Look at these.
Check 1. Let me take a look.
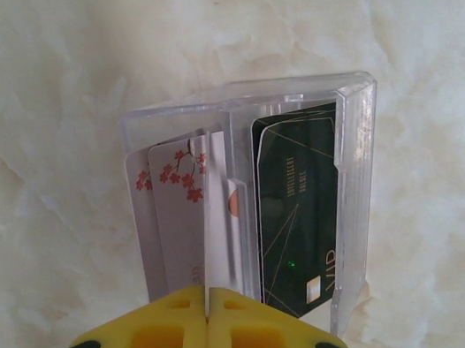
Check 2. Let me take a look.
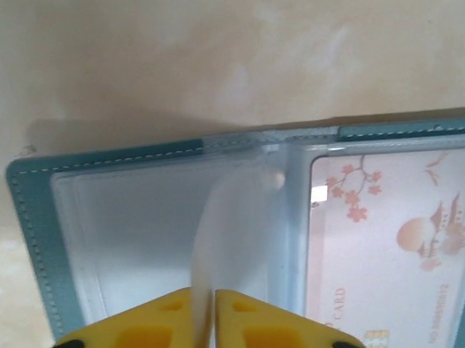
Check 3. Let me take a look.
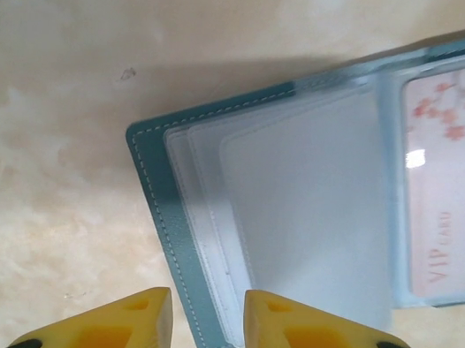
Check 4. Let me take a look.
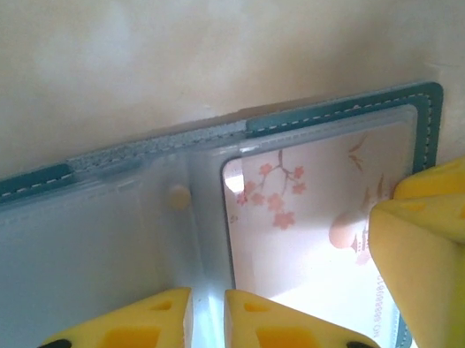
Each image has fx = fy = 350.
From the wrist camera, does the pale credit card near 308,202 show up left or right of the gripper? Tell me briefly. Looks like right.
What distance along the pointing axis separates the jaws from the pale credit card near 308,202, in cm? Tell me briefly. 1.0 centimetres forward.
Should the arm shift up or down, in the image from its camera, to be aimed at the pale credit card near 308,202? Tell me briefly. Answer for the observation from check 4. Nudge it up.
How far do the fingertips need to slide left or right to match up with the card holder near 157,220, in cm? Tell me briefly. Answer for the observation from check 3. 2.1 centimetres to the left, approximately.
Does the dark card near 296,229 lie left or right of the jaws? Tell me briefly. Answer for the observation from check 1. Going by the photo, right.
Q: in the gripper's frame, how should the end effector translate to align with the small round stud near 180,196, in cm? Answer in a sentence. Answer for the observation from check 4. 0.7 centimetres to the left and 3.1 centimetres up should do it.
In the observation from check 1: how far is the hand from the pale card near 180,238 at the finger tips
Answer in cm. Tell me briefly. The gap is 3.4 centimetres.
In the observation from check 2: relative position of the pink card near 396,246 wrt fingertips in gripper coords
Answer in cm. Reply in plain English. Approximately 6.3 centimetres to the right, 0.1 centimetres up and 2.5 centimetres forward.
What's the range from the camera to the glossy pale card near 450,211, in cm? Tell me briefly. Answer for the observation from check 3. 12.1 centimetres, roughly.
